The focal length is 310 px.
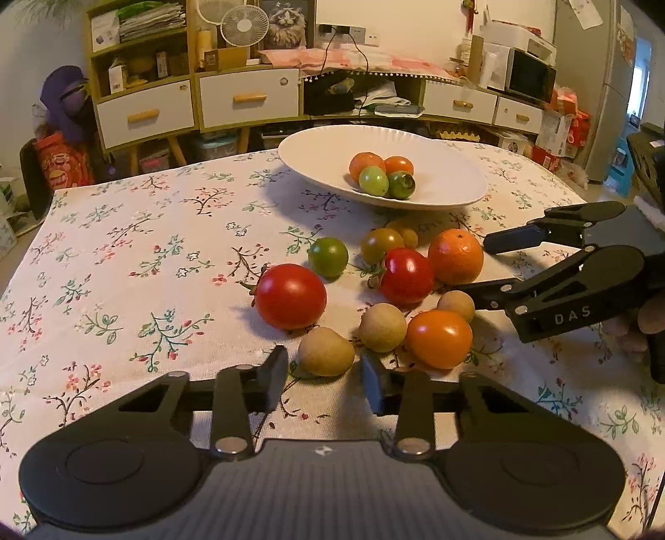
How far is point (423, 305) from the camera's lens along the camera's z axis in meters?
0.195

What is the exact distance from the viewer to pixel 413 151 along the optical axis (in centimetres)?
33.6

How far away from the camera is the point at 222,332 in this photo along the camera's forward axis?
6.89 inches

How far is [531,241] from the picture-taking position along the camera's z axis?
0.204m

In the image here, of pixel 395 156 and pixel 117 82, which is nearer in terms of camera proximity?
pixel 395 156

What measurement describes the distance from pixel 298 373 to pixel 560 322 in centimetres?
13.8

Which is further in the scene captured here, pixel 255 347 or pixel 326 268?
pixel 326 268

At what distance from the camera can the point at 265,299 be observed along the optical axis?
163 mm

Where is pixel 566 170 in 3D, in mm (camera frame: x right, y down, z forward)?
(1574, -736, 1436)

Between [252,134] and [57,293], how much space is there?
3.534ft

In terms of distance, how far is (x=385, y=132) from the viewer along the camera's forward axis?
352 millimetres

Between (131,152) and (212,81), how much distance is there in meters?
0.406

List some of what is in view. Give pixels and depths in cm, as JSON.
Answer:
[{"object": "white plate", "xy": [316, 166], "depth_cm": 29.4}, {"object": "big orange", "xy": [455, 256], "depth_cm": 19.1}, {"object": "sideboard", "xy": [249, 100], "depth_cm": 93.9}, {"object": "small tan fruit", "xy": [326, 351], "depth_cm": 14.7}, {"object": "orange tomato", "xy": [439, 339], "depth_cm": 15.0}]

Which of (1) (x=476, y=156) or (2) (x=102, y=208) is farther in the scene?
(1) (x=476, y=156)

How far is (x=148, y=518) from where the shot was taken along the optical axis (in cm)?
3.4

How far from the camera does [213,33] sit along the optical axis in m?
0.839

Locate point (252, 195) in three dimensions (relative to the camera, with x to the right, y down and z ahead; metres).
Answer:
(-0.068, -0.086, 0.288)
